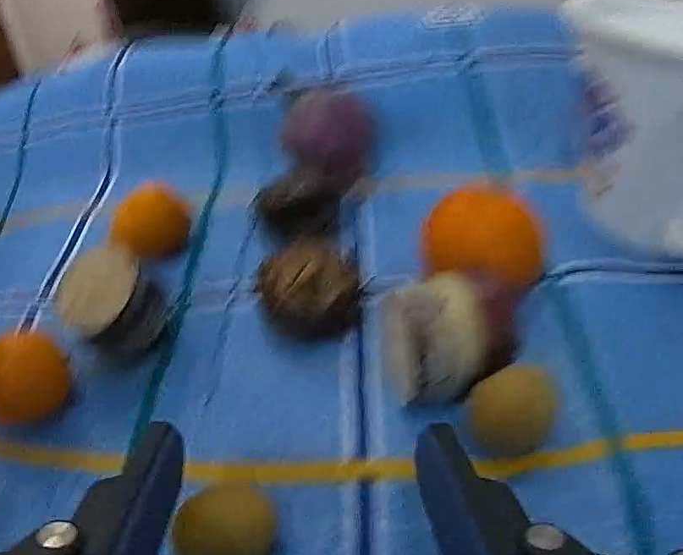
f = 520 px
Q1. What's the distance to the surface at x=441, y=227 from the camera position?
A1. around 19.0 cm

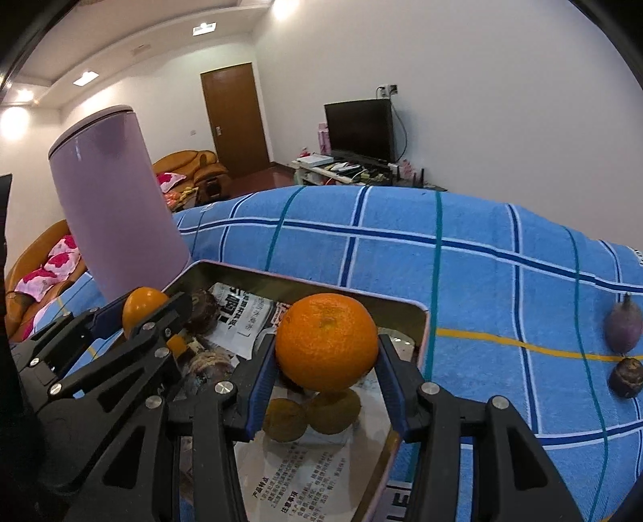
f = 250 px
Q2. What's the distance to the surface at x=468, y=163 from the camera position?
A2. around 108.4 cm

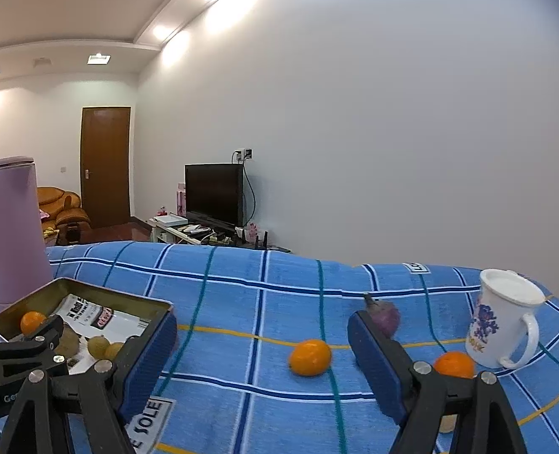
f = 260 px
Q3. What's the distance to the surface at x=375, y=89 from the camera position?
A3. around 115.5 cm

